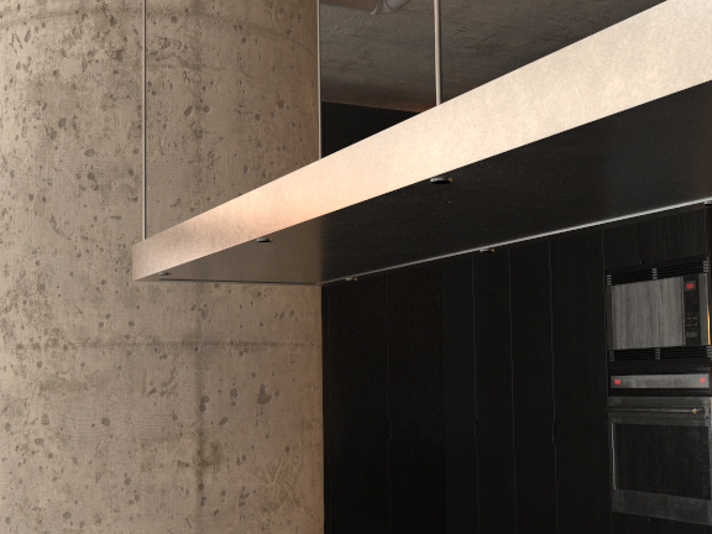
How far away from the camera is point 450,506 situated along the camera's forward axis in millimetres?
6253

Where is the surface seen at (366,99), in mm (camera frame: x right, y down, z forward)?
(67, -1024, 6754)

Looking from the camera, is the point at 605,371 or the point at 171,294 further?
the point at 605,371

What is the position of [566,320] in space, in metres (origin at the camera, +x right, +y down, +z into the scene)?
(1.03, 0.26, 5.32)

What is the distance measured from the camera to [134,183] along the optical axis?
3.13 meters

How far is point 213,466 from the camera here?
3.10m

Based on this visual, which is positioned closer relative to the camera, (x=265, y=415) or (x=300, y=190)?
(x=300, y=190)

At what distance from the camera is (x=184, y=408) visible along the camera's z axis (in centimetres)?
309

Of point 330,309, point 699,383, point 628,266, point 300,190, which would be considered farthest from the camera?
point 330,309

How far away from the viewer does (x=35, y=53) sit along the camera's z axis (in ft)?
10.6

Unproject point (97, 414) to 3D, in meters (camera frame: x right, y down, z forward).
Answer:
(-0.71, 0.41, 3.06)

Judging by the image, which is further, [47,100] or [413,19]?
[413,19]

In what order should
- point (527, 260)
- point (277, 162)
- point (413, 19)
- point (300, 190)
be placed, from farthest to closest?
point (527, 260), point (413, 19), point (277, 162), point (300, 190)

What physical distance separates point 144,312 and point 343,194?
5.04 feet

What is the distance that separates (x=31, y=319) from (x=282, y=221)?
150cm

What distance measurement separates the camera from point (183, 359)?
3.10 meters

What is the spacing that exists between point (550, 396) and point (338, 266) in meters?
3.12

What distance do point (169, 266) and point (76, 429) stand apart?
799 mm

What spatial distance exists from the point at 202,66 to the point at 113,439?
3.58ft

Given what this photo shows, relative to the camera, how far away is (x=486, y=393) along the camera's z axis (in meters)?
5.95

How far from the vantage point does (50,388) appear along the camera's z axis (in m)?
3.11

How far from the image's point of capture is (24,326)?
317 cm

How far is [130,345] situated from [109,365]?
0.08 m
